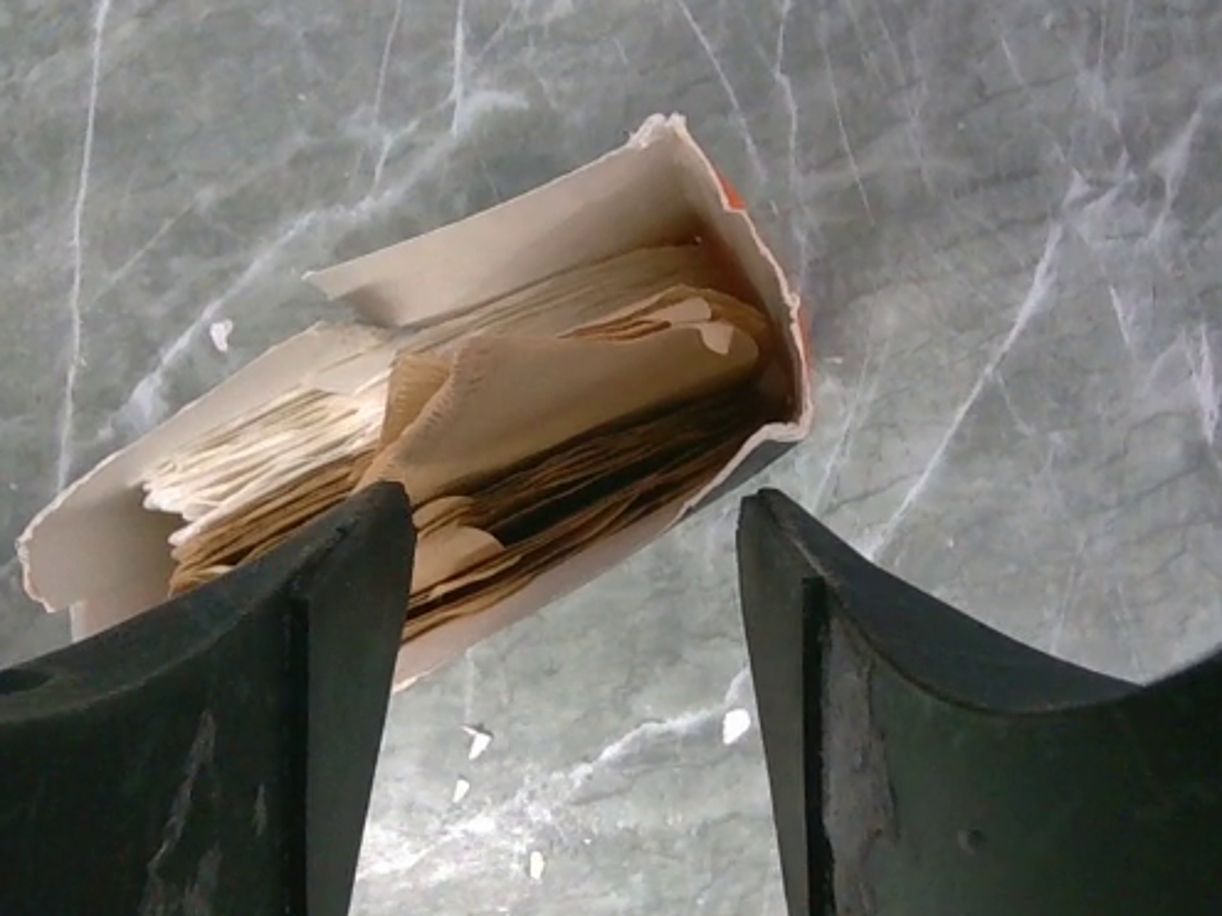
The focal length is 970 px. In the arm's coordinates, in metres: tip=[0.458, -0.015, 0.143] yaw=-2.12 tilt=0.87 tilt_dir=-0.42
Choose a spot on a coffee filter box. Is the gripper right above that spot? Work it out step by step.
Coffee filter box: pixel (430, 413)
Spot straight below the gripper: (630, 466)
Error right in the image ≈ -0.029 m
Error up in the image ≈ 0.013 m
Image right, in the arm's axes = (cos(yaw), sin(yaw)) = (cos(-2.12), sin(-2.12)) = (-0.522, -0.853)
Image up, in the arm's axes = (-sin(yaw), cos(yaw)) = (0.853, -0.522)
Move = error right × image right + error up × image up = -0.029 × (-0.522, -0.853) + 0.013 × (0.853, -0.522) = (0.026, 0.018) m
Target = tip + move = (0.458, -0.015) + (0.026, 0.018) = (0.484, 0.003) m
Length of the move = √(0.026² + 0.018²) = 0.032 m
Lined up (within 0.02 m)? 0.032 ≥ 0.02, so no
